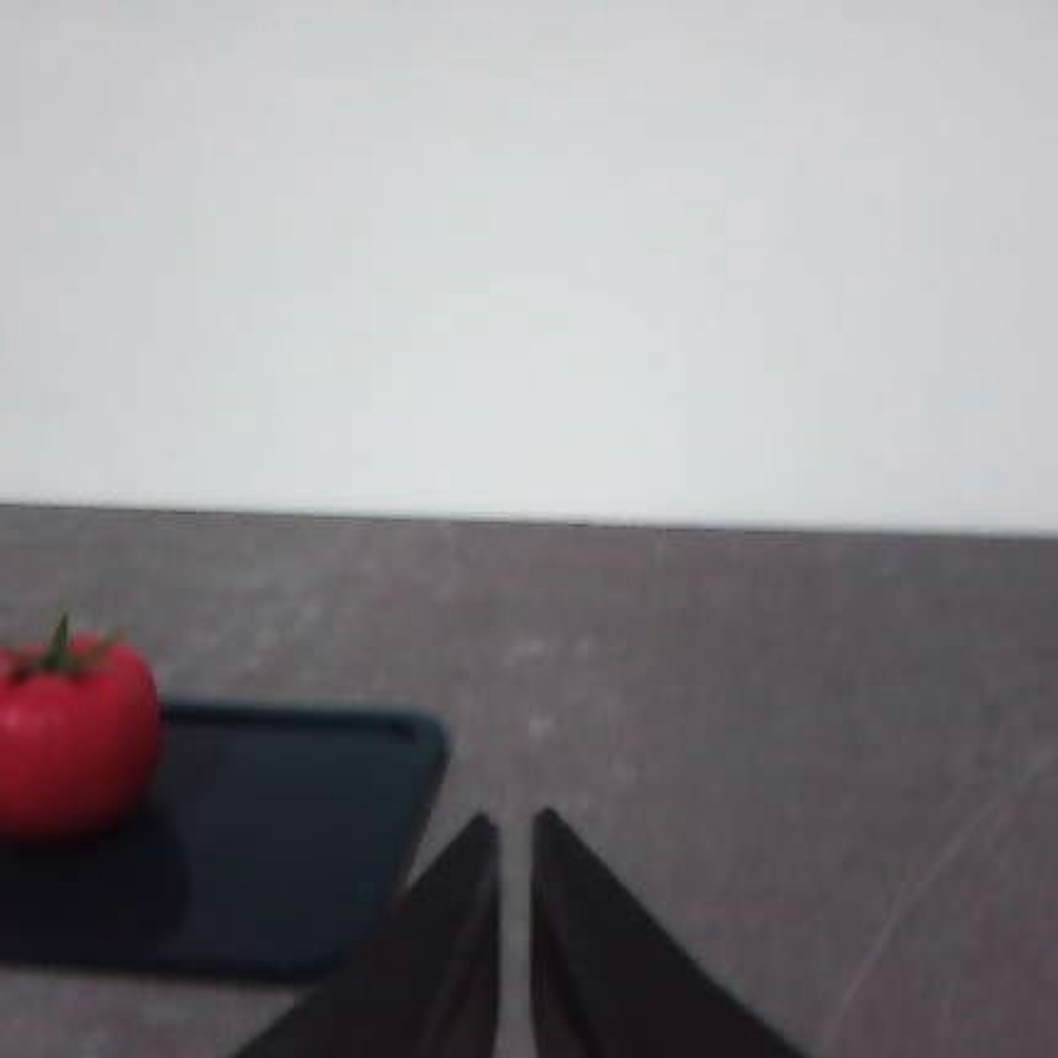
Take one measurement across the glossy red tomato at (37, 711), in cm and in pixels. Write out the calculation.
Real size ≈ 7.5 cm
Opposite edges: (7, 646), (92, 828)
Apparent size = √((92 - 7)² + (828 - 646)²) = 201 px
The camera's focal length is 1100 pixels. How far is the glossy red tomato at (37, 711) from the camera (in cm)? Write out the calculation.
Distance = focal length × real size / apparent size = 1100 × 7.5 / 201 = 41.0 cm
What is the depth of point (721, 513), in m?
0.725
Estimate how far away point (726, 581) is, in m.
0.639
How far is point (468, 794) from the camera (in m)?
0.441
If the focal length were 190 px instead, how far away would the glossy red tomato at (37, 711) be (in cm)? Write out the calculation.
Distance = focal length × real size / apparent size = 190 × 7.5 / 201 = 7.1 cm
